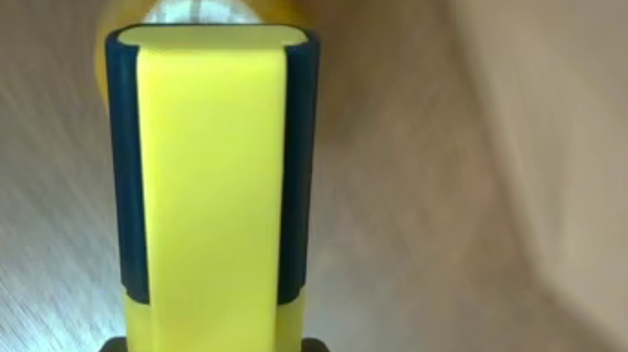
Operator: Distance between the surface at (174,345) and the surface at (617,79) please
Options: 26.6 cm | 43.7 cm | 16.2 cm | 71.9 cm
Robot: 16.2 cm
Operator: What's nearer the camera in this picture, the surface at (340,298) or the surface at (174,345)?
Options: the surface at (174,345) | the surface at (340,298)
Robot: the surface at (174,345)
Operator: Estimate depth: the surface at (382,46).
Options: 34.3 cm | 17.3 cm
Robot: 17.3 cm
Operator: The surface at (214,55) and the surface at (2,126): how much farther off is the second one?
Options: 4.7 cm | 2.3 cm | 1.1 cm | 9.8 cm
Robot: 9.8 cm
